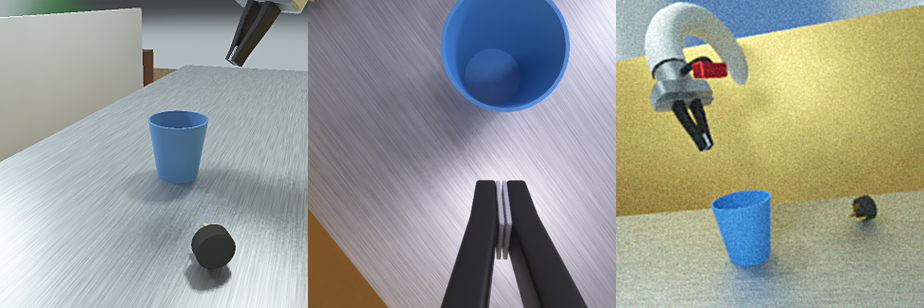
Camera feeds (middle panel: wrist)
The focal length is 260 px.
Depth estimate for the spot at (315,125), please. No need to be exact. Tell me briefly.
The spot at (315,125) sits about 281 mm away.
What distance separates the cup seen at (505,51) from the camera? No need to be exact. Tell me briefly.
About 270 mm.
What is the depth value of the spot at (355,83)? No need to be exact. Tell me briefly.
It's 278 mm away.
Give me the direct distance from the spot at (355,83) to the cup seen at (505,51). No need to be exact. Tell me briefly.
Just about 159 mm.
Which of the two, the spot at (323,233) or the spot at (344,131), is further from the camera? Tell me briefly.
The spot at (323,233) is more distant.
